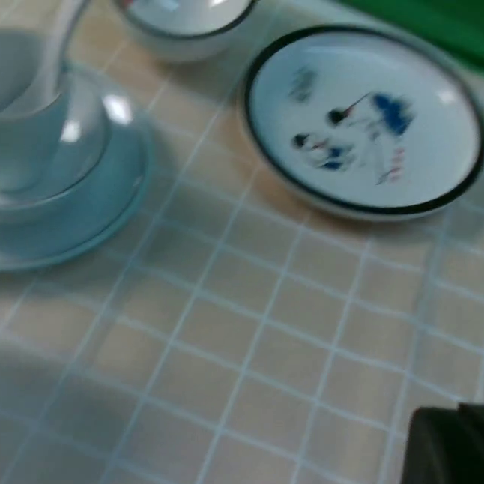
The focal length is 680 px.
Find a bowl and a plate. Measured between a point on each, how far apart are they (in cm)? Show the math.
Bowl: pixel (160, 27), depth ≈ 53.4 cm
Plate: pixel (363, 117), depth ≈ 53.6 cm
Difference in the image plane ≈ 17.4 cm
Depth difference = 53.6 - 53.4 = 0.2 cm
Straight-line distance = √(difference in the image plane² + depth difference²) = √(17.4² + 0.2²) = 17.4 cm
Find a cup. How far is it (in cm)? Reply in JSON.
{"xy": [7, 141], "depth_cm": 38.4}
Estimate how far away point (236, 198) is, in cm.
48.3
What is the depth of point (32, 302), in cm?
41.3
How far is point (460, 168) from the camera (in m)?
0.500
